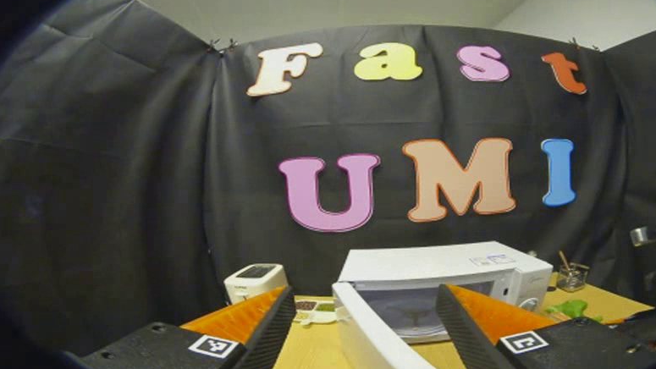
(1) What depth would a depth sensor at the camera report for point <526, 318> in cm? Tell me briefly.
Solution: Roughly 7.7 centimetres from the viewpoint.
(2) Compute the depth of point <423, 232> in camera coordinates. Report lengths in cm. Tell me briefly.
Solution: I'd estimate 75.8 centimetres.
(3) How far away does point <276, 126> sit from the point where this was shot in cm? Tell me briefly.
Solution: About 81.0 centimetres.
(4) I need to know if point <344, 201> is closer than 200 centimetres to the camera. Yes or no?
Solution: yes
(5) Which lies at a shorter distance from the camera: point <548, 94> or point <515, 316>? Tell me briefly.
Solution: Point <515, 316> is the nearer one.
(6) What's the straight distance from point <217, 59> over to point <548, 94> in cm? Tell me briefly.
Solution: approx 123.2 centimetres
